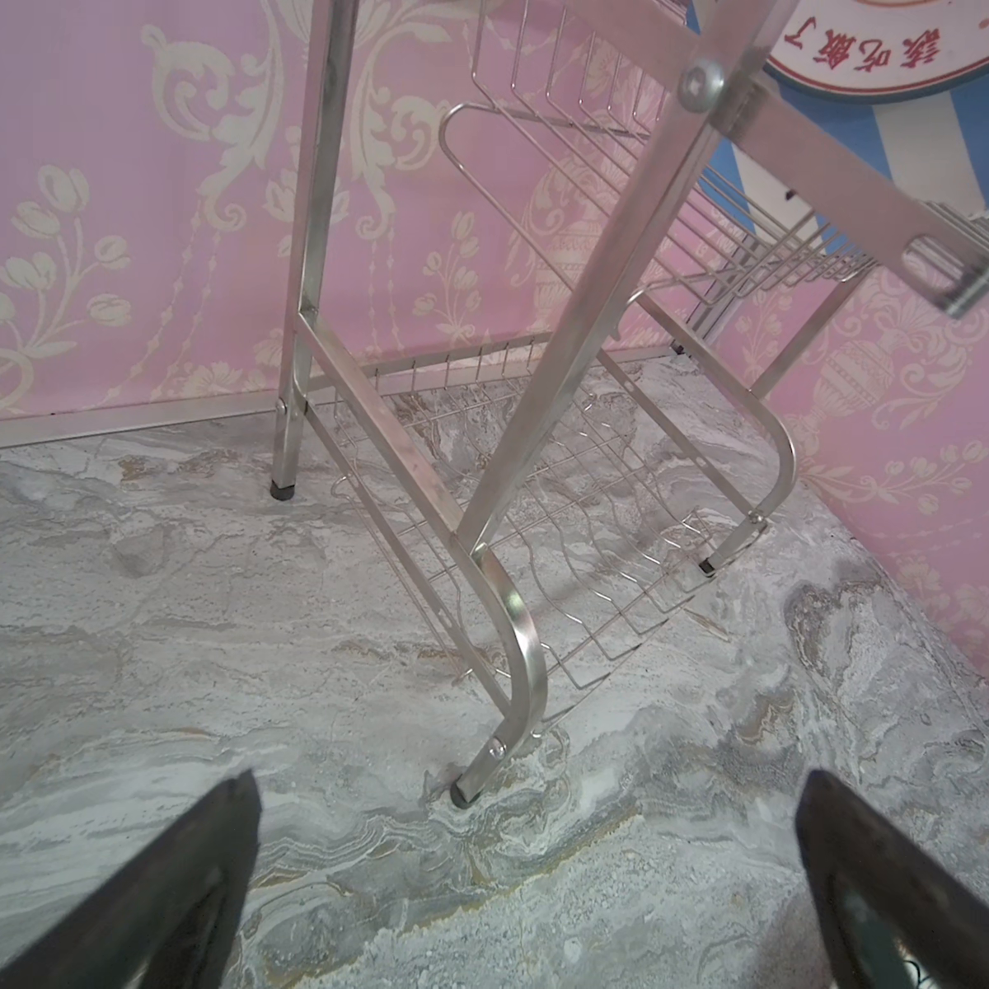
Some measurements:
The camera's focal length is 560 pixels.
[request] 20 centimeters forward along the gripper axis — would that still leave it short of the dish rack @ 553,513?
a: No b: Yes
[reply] b
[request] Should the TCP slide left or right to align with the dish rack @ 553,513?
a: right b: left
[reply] a
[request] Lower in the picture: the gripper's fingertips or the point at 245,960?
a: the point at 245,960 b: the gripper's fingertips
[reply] a
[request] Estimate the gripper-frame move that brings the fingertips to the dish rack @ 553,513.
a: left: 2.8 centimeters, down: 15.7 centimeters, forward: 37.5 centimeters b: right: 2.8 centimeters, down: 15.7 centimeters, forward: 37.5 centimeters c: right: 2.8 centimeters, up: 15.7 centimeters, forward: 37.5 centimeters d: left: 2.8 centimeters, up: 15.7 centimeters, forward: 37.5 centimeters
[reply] b
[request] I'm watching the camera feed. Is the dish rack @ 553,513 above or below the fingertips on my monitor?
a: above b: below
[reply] a
